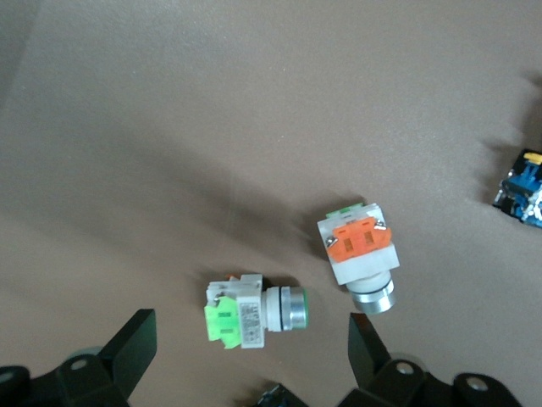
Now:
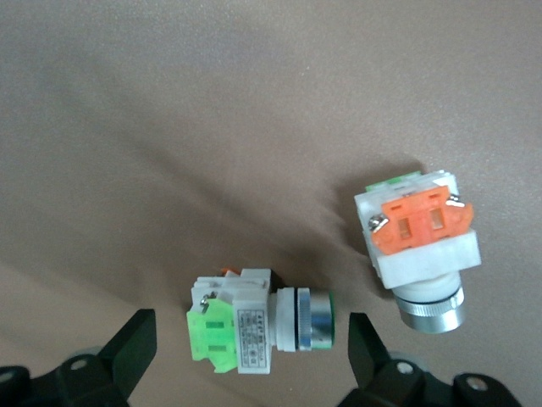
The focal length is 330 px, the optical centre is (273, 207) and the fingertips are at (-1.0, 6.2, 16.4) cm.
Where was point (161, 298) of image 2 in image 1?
[183, 297]
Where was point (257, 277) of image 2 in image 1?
[252, 280]
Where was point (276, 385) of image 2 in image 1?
[268, 355]
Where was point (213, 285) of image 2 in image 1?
[222, 287]
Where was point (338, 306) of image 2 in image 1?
[310, 298]
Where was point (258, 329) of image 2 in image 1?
[254, 316]
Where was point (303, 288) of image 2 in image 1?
[285, 287]
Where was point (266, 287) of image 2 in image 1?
[259, 287]
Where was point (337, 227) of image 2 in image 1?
[307, 243]
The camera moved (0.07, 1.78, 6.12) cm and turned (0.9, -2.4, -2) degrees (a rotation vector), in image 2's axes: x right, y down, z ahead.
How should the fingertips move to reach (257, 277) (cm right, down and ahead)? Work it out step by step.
Same point in image 1: (252, 280)
Lens distortion: small
With the camera's turn undone = (252, 280) rotated by (-0.9, 2.4, 2) degrees = (263, 285)
Disparity in y = 285 - 277 = 8 px, too small to triangulate
Estimated depth ≈ 15.2 cm
Right of the camera = (x - centre x) × depth / focal length = (257 - 273) × 15.2 / 330 = -0.7 cm
Down from the camera = (y - centre y) × depth / focal length = (277 - 207) × 15.2 / 330 = 3.2 cm
From the fingertips = (right, down, depth) - fingertips = (-0.7, 3.2, 15.2) - (-1.0, 6.2, 16.4) = (0.3, -3.0, -1.2) cm
Between the fingers? no
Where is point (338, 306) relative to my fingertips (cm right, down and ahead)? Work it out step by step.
Same point in image 1: (310, 298)
Lens distortion: small
With the camera's turn undone = (310, 298) rotated by (-0.9, 2.4, 2) degrees = (321, 306)
Disparity in x = 321 - 338 = -17 px
Pixels from centre = 321 - 273 = 48 px
Depth = (focal length × move right - pixels from centre × move ahead) / disparity = (330 × 0.07 - 48 × 6.12) / (-17) = (23.1 - 293.76) / (-17) = -270.66 / (-17) = 15.9 cm
Right of the camera = (x - centre x) × depth / focal length = (338 - 273) × 15.9 / 330 = 3.1 cm
Down from the camera = (y - centre y) × depth / focal length = (306 - 207) × 15.9 / 330 = 4.8 cm
From the fingertips = (right, down, depth) - fingertips = (3.1, 4.8, 15.9) - (-1.0, 6.2, 16.4) = (4.1, -1.4, -0.5) cm
Between the fingers? maybe
